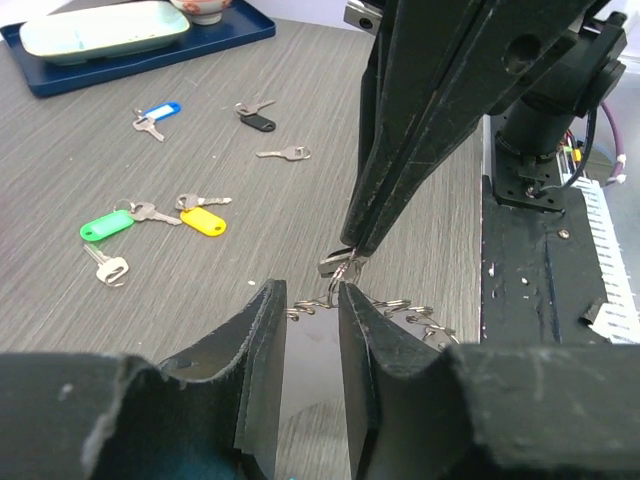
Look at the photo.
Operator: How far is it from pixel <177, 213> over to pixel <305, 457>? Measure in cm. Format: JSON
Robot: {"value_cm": 24.3}
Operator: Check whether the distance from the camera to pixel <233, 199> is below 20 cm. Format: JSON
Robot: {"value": false}
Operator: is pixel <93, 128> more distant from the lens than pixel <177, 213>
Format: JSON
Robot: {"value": true}
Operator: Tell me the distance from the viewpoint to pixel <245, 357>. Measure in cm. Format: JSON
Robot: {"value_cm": 7.8}
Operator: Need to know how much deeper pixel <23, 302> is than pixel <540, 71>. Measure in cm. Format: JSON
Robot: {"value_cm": 17.3}
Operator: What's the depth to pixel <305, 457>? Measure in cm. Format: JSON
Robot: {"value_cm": 24.8}
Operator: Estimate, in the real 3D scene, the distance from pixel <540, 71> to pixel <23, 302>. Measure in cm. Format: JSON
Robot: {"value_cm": 37.3}
